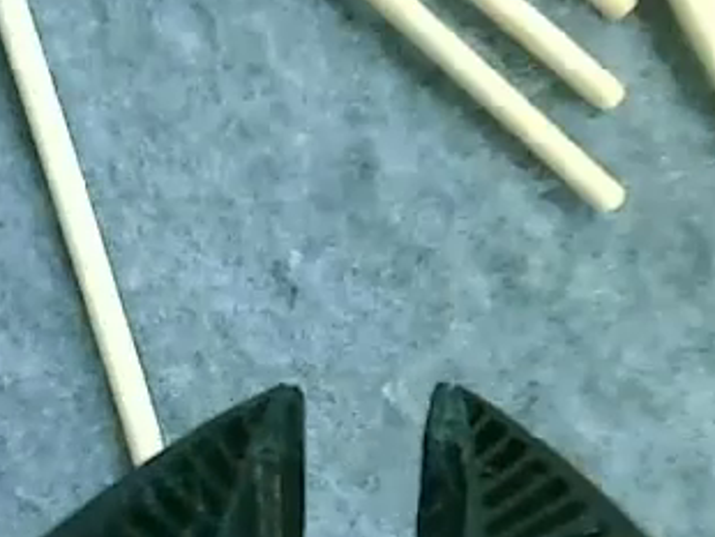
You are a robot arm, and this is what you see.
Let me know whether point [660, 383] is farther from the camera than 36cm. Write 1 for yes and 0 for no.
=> 0
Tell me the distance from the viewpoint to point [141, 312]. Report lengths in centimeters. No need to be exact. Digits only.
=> 18
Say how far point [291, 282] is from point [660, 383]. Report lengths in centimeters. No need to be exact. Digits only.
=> 7
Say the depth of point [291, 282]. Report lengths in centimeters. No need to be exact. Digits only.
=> 18
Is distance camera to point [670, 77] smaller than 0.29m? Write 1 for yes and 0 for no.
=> 1
